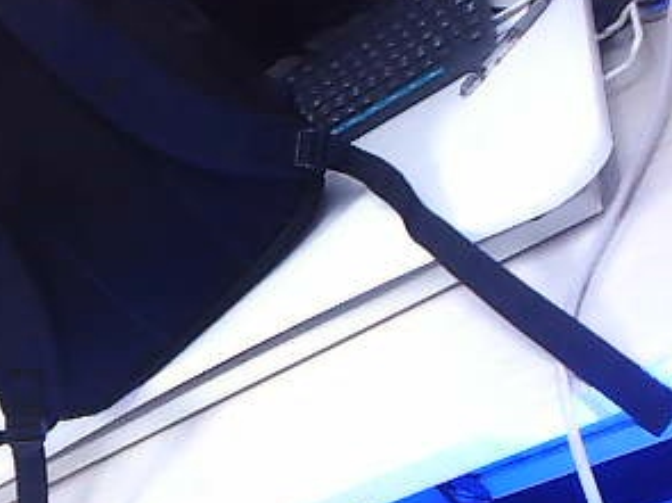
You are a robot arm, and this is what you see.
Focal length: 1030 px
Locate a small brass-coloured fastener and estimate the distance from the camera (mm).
Small brass-coloured fastener not visible

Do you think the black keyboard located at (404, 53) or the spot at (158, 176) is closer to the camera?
spot at (158, 176)

